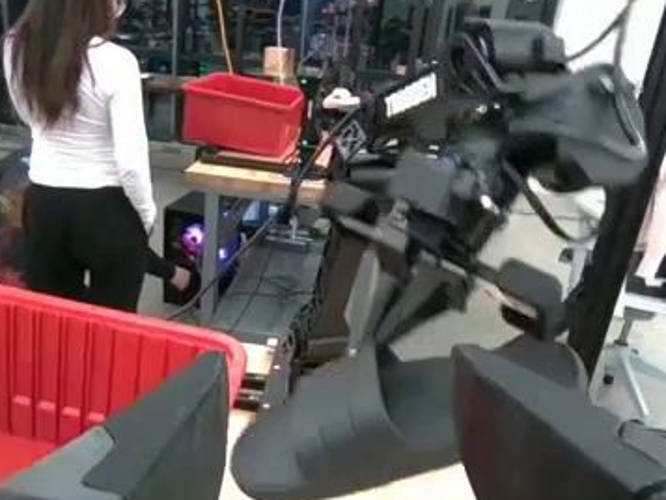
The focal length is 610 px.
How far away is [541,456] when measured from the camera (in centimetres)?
7.6

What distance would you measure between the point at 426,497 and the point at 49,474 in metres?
0.789

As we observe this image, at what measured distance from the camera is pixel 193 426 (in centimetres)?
7.6

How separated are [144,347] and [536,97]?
49.2cm

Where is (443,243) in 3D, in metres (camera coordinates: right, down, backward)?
(0.075, -0.004, -0.424)

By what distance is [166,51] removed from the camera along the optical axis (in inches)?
193.97

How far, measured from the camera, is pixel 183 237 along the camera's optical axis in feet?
9.171

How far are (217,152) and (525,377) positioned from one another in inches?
93.62

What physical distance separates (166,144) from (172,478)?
5359 millimetres

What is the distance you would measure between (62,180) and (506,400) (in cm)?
197.5

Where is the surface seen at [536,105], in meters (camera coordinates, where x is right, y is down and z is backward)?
(0.134, -0.096, -0.414)

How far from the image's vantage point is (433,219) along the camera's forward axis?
1.359 ft

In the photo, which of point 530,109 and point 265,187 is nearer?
point 530,109

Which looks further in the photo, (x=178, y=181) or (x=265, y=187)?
(x=178, y=181)

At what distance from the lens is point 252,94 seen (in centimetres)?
263.2

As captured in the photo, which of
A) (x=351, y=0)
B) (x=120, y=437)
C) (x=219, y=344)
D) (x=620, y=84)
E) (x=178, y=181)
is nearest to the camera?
(x=120, y=437)

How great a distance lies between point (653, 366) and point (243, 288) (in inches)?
77.62

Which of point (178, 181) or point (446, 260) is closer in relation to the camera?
point (446, 260)

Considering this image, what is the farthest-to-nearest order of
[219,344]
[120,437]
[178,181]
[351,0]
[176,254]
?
[178,181]
[351,0]
[176,254]
[219,344]
[120,437]

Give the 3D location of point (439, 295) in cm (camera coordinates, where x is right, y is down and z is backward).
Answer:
(7.3, 3.2, -42.4)

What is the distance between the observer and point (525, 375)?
9.3cm

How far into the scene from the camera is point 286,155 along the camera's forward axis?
2.418 meters

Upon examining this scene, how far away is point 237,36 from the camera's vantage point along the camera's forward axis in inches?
187.90
